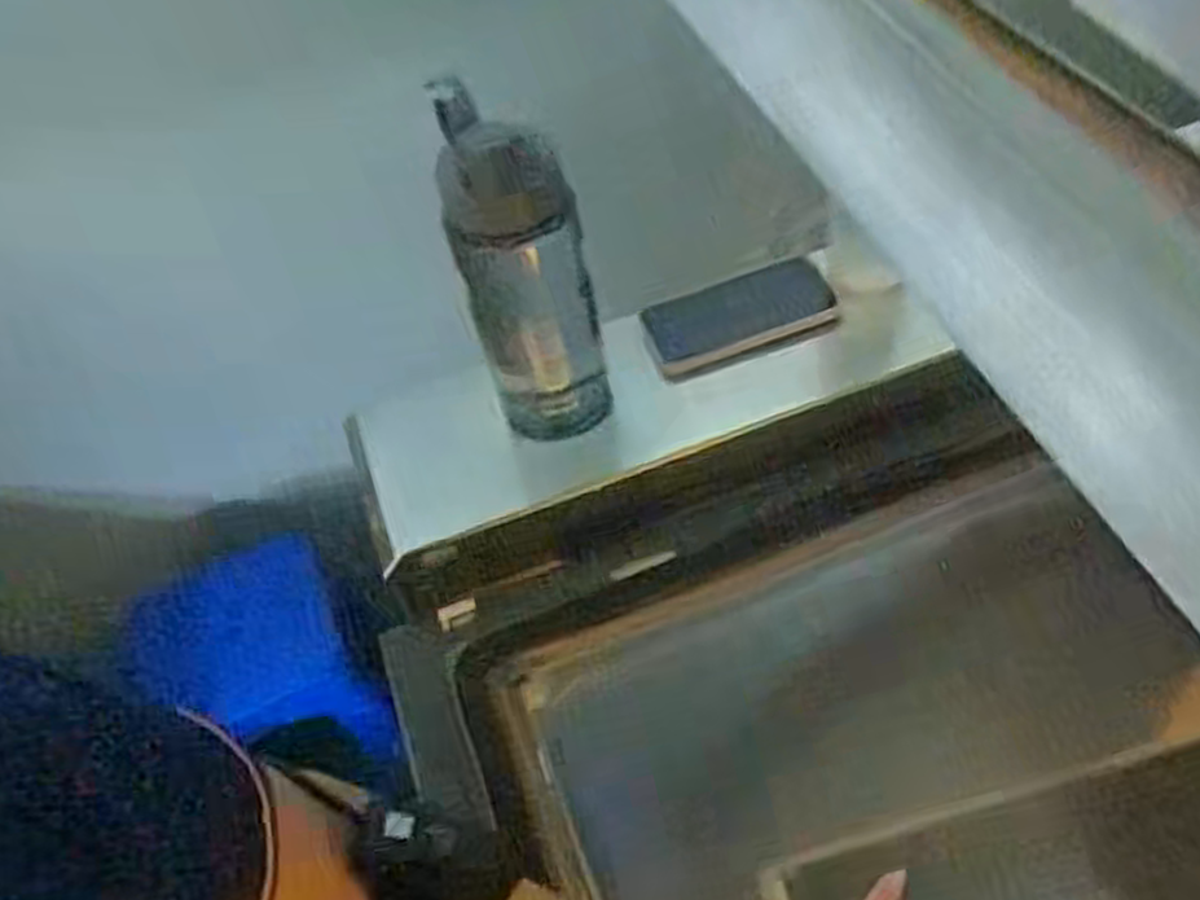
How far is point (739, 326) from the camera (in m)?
0.824
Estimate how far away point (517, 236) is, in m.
0.693
